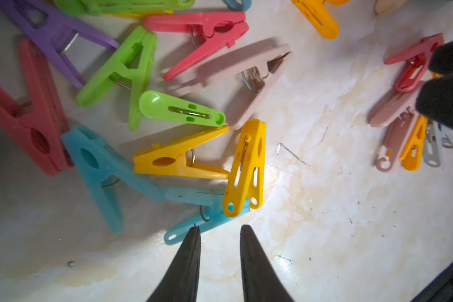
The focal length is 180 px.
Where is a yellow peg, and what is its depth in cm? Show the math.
Pixel: (247, 167)
Opposite edges: (242, 209), (247, 122)
Span in the image = √((247 - 242)² + (209 - 122)²) = 87 px
Real span ≈ 4.9 cm
Depth = focal length × real span / span in the image = 180 × 4.9 / 87 = 10.1 cm
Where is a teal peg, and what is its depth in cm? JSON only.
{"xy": [204, 224], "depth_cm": 11.3}
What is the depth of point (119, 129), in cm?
9.7
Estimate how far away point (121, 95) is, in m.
0.095
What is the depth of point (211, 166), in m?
0.112
